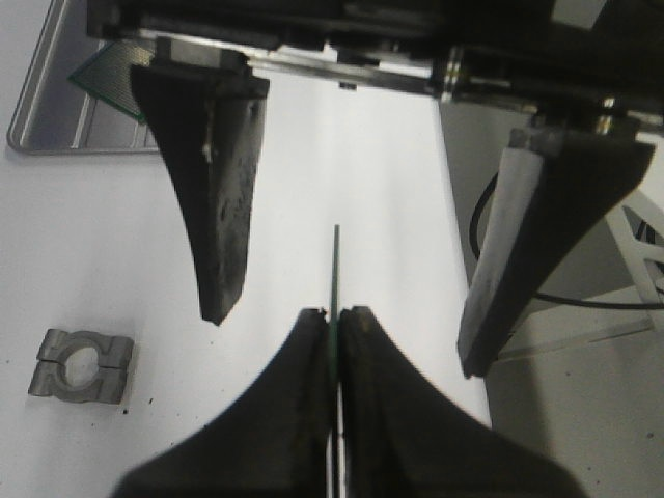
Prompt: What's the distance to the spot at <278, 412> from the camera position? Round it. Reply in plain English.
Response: 7 centimeters.

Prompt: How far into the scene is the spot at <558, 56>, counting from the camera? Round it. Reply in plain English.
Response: Roughly 12 centimeters.

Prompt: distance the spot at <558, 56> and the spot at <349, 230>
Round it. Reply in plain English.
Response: Estimated: 25 centimeters.

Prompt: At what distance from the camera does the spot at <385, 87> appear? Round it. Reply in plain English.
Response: Depth: 13 centimeters.

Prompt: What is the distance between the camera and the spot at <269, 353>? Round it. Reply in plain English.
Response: 32 centimeters, roughly.

